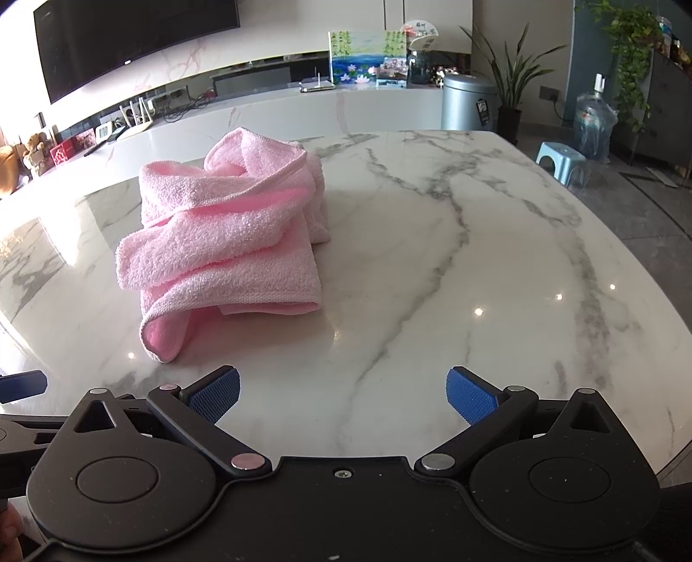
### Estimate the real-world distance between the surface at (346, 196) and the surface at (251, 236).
Approx. 19.1 centimetres

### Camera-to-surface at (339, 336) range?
Approx. 22.3 centimetres

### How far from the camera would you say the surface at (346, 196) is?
Approx. 35.6 centimetres

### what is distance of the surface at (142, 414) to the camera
Approx. 7.2 centimetres

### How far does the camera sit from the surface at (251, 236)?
Approx. 18.9 centimetres

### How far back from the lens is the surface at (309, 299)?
Approx. 20.6 centimetres

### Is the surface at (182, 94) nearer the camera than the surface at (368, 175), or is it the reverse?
The surface at (368, 175)

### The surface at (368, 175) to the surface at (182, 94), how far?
Approx. 157.9 centimetres

